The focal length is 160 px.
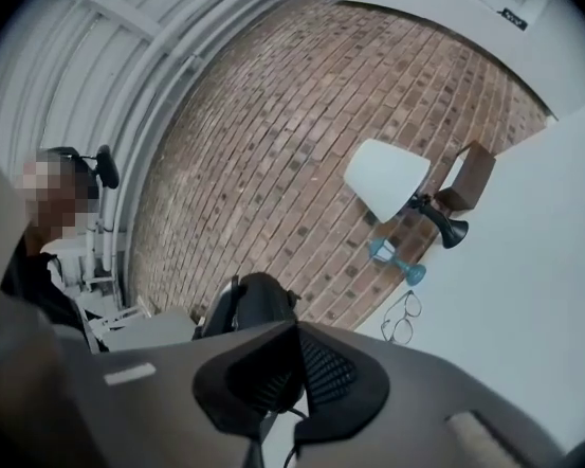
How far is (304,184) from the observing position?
601mm

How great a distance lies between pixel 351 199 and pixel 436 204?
30.6 centimetres

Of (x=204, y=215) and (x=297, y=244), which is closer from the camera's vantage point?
(x=297, y=244)

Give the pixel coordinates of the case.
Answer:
(257, 301)

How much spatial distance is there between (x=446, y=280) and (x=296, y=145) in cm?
66.9

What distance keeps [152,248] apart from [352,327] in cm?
144.3

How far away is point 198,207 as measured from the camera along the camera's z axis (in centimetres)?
80.8

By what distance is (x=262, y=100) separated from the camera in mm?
659

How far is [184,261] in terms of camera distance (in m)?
0.872

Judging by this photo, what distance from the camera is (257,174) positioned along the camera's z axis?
671mm

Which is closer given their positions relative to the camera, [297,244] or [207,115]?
[297,244]

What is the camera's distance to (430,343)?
0.667 ft

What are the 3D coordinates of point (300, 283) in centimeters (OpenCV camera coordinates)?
(3.3, 19.6, 61.7)

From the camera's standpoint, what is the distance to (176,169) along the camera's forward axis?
88.9 centimetres

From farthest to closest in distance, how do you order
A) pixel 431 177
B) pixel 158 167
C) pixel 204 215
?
pixel 158 167
pixel 204 215
pixel 431 177

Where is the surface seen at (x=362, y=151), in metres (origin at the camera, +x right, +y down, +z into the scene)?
(0.173, -0.208, 0.358)

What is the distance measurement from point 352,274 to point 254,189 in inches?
21.01

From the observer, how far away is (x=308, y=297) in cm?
60.8
